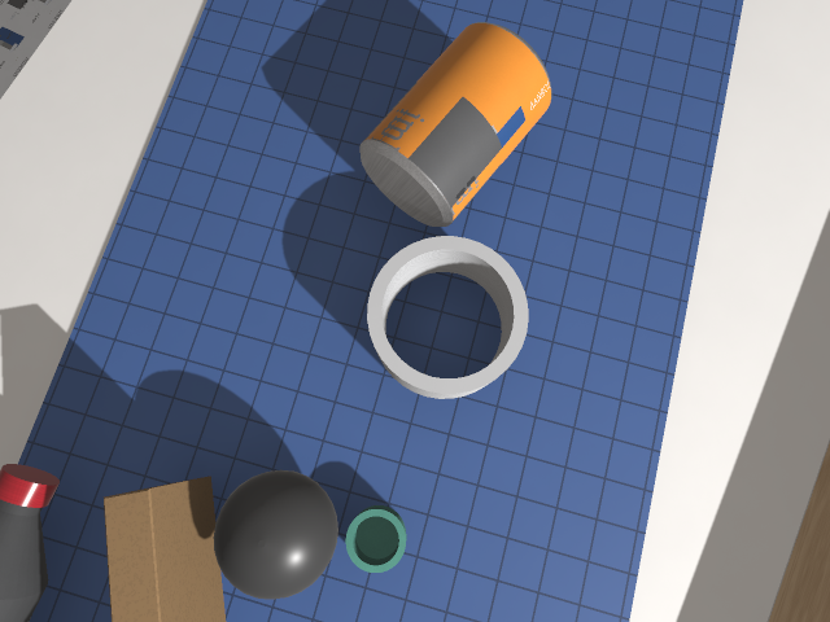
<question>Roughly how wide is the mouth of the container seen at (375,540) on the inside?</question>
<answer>Approx. 1.0 in</answer>
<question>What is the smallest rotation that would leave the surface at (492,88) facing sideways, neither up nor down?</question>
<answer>Approx. 72 degrees</answer>
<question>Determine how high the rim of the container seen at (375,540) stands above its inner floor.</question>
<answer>Approx. 0.6 in</answer>
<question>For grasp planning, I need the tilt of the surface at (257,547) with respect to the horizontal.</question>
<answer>Approx. 7 degrees</answer>
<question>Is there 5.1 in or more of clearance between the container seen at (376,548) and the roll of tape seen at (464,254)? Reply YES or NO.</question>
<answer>NO</answer>
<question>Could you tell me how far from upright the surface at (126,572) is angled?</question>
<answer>Approx. 90 degrees</answer>
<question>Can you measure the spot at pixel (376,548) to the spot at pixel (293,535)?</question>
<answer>Approx. 2.8 in</answer>
